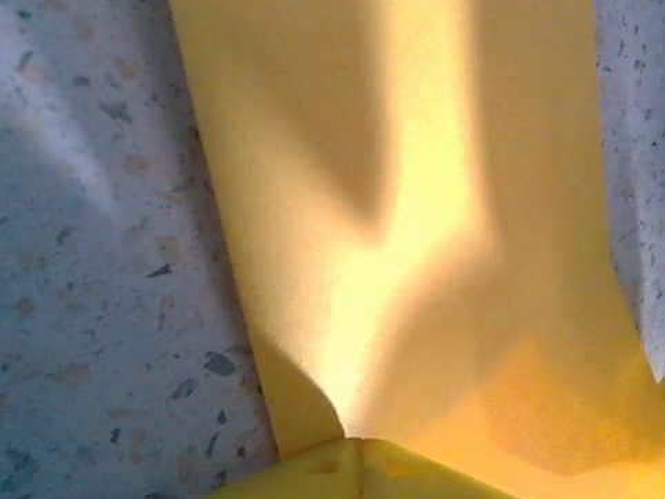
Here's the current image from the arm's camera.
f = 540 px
range to the point at x=61, y=105 = 64 mm
how much farther the point at x=468, y=189 is than the point at x=156, y=492 = 25 mm
lens-to-point at x=177, y=331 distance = 74 mm
proximity winner the point at x=599, y=452 vs the point at x=300, y=69 = The point at x=300, y=69
